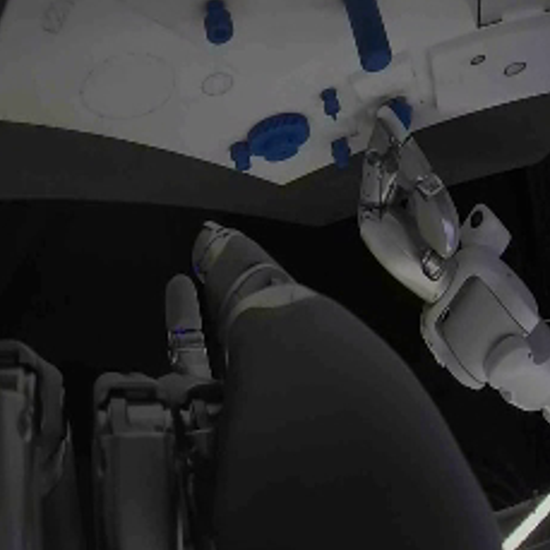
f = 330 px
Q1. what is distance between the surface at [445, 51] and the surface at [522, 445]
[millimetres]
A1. around 1306 millimetres

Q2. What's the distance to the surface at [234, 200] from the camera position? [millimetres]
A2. around 495 millimetres

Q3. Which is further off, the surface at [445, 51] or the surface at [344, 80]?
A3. the surface at [344, 80]

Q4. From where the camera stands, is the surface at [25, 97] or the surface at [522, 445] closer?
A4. the surface at [25, 97]

